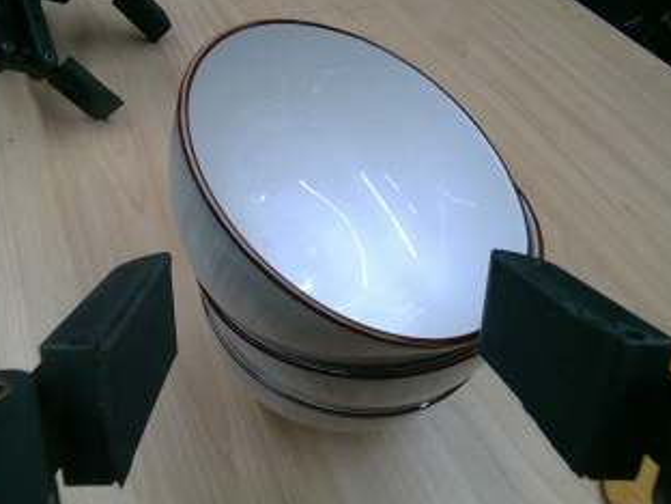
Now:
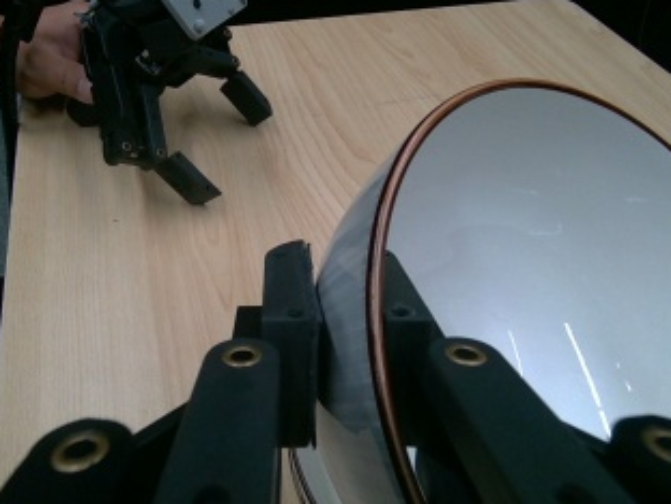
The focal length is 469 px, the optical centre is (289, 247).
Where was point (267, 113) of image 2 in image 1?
[166, 26]
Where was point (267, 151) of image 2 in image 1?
[170, 65]
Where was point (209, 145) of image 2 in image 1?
[108, 63]
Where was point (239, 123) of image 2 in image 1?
[138, 40]
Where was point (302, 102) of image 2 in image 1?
[202, 18]
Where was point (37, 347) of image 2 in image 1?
out of view
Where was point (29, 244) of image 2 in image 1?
out of view
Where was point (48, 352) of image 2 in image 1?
out of view
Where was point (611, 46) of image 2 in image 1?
out of view
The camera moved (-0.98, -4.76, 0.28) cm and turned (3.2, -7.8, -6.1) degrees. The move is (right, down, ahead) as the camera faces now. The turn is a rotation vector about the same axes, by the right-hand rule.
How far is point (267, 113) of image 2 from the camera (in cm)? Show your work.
In image 1: (166, 26)
Lens distortion: small
Without the rotation = (166, 26) rotated by (-3.2, 7.8, 6.1) degrees = (256, 54)
Parallax in y = 54 - 113 = -59 px
Pixels from centre = 54 - 247 = -193 px
Depth = (focal length * move down - pixels from centre * move ahead) / parallax = (469 * (-4.76) - (-193) * 0.28) / (-59) = (-2232.44 - (-54.04)) / (-59) = -2178.4 / (-59) = 36.9 cm
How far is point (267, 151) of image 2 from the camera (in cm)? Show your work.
In image 1: (170, 65)
Lens distortion: small
Without the rotation = (170, 65) rotated by (-3.2, 7.8, 6.1) degrees = (255, 90)
Parallax in y = 90 - 151 = -61 px
Pixels from centre = 90 - 247 = -157 px
Depth = (focal length * move down - pixels from centre * move ahead) / parallax = (469 * (-4.76) - (-157) * 0.28) / (-61) = (-2232.44 - (-43.96)) / (-61) = -2188.48 / (-61) = 35.9 cm
